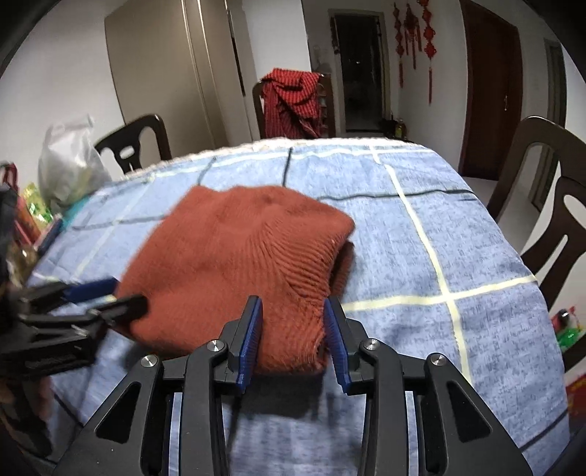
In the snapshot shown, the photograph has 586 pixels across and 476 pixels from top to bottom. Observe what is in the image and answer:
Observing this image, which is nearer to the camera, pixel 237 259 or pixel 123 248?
pixel 237 259

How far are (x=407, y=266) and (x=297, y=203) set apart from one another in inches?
4.67

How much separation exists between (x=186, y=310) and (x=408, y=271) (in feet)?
0.589

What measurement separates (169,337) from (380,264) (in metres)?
0.176

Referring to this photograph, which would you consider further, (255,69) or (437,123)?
(437,123)

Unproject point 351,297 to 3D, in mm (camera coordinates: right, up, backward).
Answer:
(47, -41, -170)

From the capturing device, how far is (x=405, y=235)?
0.212 metres

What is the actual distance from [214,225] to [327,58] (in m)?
3.272

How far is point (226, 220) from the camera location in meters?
0.215

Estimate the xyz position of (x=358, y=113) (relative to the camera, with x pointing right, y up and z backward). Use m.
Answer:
(1.078, 2.133, -3.080)

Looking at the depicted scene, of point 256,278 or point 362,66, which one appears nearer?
point 256,278

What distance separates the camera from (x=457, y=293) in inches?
5.97

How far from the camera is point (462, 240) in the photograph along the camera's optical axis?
0.621 feet

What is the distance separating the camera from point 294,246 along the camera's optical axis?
0.157 meters

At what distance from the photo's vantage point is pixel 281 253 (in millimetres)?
156

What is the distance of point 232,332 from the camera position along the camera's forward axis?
0.291 feet

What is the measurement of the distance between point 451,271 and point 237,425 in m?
0.213

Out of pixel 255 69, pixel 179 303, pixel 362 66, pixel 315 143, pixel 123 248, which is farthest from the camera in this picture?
pixel 362 66

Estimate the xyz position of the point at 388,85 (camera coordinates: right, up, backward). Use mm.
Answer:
(1419, 2346, -2447)

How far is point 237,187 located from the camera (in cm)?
27.0

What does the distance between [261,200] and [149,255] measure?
0.127 meters

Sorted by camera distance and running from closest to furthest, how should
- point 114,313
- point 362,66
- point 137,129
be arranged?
point 114,313 < point 137,129 < point 362,66

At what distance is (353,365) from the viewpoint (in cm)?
7.1
